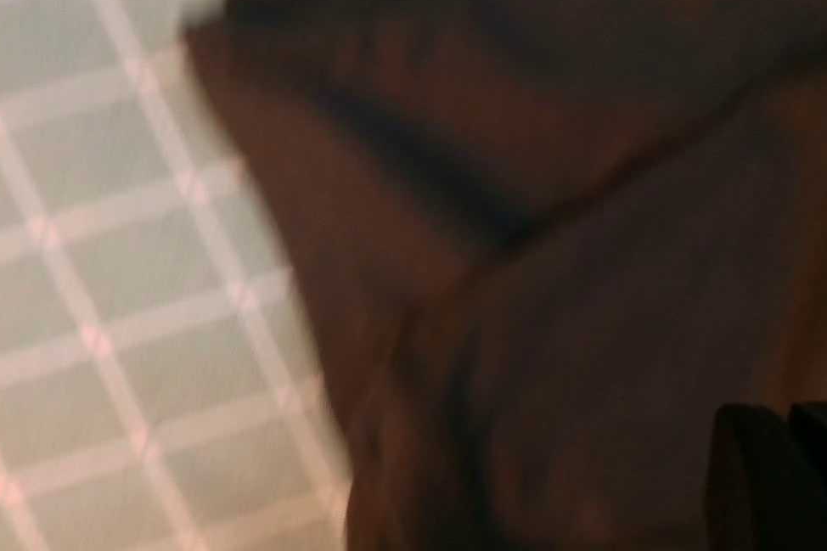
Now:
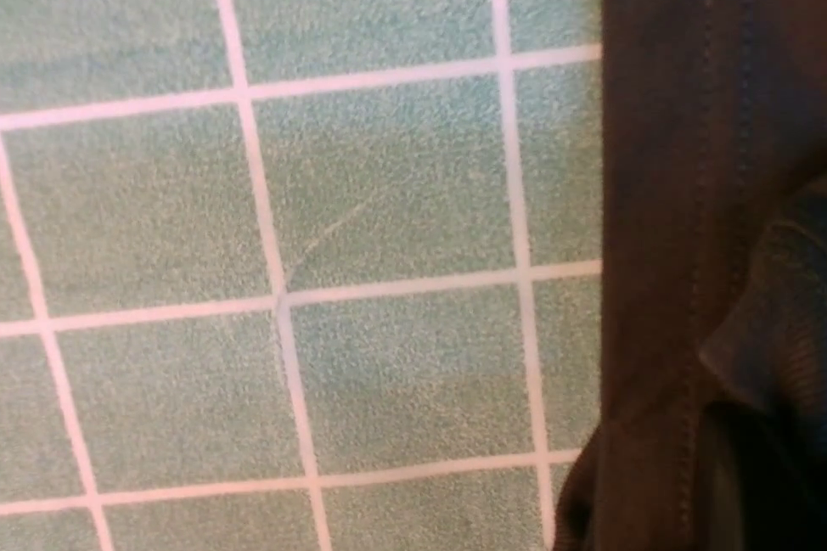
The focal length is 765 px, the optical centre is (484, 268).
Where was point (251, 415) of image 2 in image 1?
[140, 509]
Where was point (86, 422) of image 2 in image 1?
[37, 539]
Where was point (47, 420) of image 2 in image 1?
[13, 544]
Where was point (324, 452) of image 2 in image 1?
[190, 522]
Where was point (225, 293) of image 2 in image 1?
[107, 437]
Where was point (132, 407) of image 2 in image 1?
[65, 522]
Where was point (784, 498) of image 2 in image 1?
on the gripper
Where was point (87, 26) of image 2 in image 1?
out of view
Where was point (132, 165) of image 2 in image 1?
[36, 374]
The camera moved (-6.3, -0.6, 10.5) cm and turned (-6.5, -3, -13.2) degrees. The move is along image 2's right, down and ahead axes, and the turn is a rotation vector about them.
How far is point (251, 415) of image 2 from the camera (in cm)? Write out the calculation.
In image 1: (140, 509)
Lens distortion: small
Without the rotation = (140, 509) rotated by (6.5, 3, 13.2) degrees = (160, 337)
Shift in x = 160 − 251 = -91 px
Pixels from centre = 160 − 484 = -324 px
Depth = (focal length × move right − pixels from centre × move ahead) / shift = (765 × (-6.3) − (-324) × 10.5) / (-91) = (-4819.5 − (-3402)) / (-91) = -1417.5 / (-91) = 15.6 cm
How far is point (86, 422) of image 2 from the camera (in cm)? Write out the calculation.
In image 1: (37, 539)
Lens distortion: small
Without the rotation = (37, 539) rotated by (6.5, 3, 13.2) degrees = (62, 342)
Shift in y = 342 − 422 = -80 px
Pixels from centre = 342 − 268 = 74 px
Depth = (focal length × move down − pixels from centre × move ahead) / shift = (765 × (-0.6) − 74 × 10.5) / (-80) = (-459 − 777) / (-80) = -1236 / (-80) = 15.4 cm
